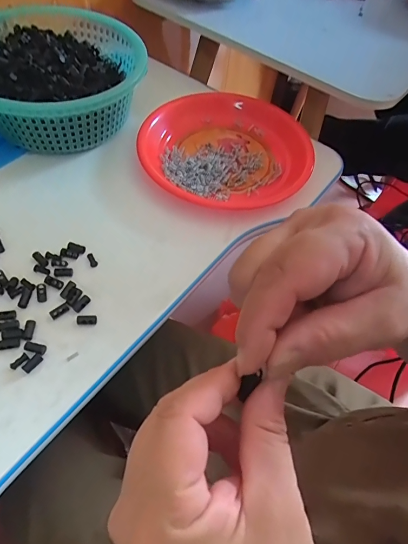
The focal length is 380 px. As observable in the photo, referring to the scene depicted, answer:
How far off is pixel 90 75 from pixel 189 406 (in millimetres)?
503

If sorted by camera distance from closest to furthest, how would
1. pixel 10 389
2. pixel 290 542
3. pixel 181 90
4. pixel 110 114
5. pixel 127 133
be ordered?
pixel 290 542
pixel 10 389
pixel 110 114
pixel 127 133
pixel 181 90

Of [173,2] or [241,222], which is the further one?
[173,2]

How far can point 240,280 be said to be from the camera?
167 mm

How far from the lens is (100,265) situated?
1.367 feet

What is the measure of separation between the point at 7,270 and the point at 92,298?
0.327ft

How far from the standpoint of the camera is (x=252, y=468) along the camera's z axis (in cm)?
14.8

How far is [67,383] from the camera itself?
343 millimetres

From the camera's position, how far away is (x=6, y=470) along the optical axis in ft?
0.99

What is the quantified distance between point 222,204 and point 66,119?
214 millimetres

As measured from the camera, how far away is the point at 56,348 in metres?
0.36

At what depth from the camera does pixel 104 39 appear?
587 millimetres

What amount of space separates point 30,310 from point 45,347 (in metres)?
0.05

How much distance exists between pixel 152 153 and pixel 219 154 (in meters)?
0.09

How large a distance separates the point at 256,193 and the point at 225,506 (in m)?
0.41

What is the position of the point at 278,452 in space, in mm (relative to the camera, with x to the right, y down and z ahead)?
(30, 72, 152)

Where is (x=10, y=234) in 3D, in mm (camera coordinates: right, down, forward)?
(-221, -42, 432)

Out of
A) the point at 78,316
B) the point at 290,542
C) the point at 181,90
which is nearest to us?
the point at 290,542

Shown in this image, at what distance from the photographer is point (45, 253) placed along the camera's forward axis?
41.5 centimetres

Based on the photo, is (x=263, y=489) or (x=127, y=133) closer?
(x=263, y=489)

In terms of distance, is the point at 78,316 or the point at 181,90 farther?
the point at 181,90

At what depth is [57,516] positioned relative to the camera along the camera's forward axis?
14.74 inches

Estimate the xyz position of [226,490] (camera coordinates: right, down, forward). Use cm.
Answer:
(0.9, 8.2, 14.3)
